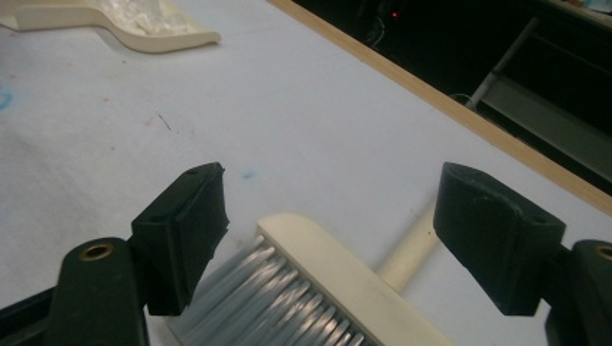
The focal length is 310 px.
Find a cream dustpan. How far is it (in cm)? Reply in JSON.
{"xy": [158, 30], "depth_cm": 32.6}
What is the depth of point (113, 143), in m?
0.231
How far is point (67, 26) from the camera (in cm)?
31.8
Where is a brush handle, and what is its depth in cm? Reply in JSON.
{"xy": [396, 271], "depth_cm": 21.5}
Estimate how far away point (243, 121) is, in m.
0.285
